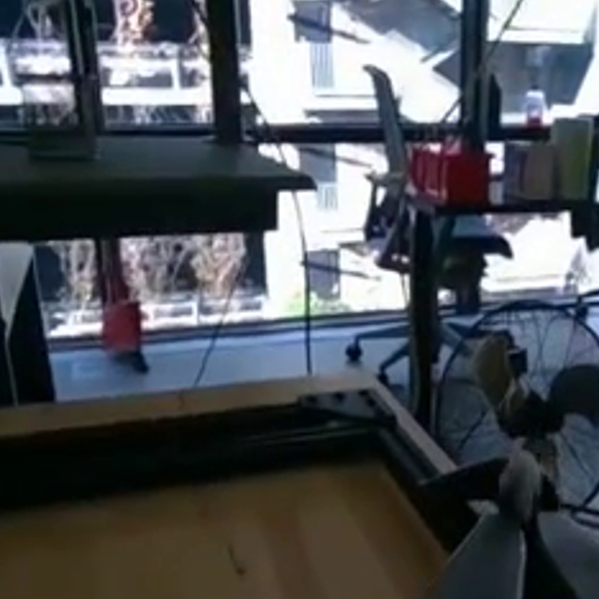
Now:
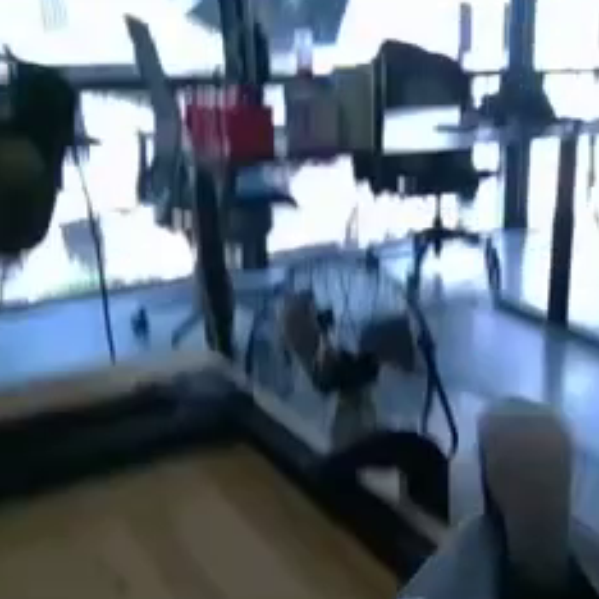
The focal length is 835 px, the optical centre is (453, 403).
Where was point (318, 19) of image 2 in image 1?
[559, 77]
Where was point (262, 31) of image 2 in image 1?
[497, 83]
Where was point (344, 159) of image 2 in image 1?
[563, 211]
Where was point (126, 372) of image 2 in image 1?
[295, 388]
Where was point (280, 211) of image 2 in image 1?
[493, 257]
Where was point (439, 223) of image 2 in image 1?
out of view
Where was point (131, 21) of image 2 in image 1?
[373, 71]
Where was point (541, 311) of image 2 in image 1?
out of view
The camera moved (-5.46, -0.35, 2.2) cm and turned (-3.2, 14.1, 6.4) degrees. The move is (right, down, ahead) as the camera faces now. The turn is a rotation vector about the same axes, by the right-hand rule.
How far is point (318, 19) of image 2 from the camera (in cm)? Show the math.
Match in image 1: (559, 77)
Lens distortion: small
With the camera's turn undone = (559, 77) rotated by (3.2, -14.1, -6.4) degrees = (312, 22)
Parallax in x = 312 - 318 = -6 px, too small to triangulate
Estimated depth ≈ 332.8 cm
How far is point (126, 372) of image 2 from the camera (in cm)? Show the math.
Match in image 1: (295, 388)
Lens distortion: small
With the camera's turn undone = (295, 388) rotated by (3.2, -14.1, -6.4) degrees = (63, 369)
Parallax in x = 63 - 126 = -63 px
Pixels from centre = 63 - 453 = -390 px
Depth = (focal length · move right - pixels from centre · move ahead) / parallax = (835 · (-5.46) - (-390) · 2.2) / (-63) = (-4559.1 - (-858)) / (-63) = -3701.1 / (-63) = 58.7 cm
